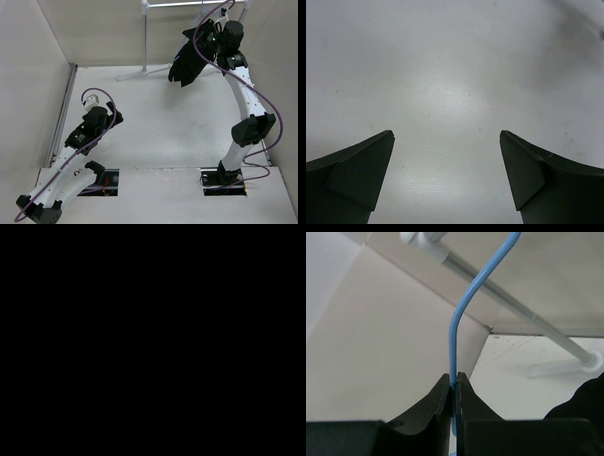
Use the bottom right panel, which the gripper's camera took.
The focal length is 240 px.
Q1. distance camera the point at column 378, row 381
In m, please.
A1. 0.811 m

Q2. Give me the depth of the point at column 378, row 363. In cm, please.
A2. 80.7 cm

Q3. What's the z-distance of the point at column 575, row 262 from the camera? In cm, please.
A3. 40.5 cm

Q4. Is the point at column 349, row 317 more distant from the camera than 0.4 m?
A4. Yes

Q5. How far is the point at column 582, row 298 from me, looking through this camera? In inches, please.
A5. 19.4 in

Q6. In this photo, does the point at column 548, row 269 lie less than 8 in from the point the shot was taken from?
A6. No

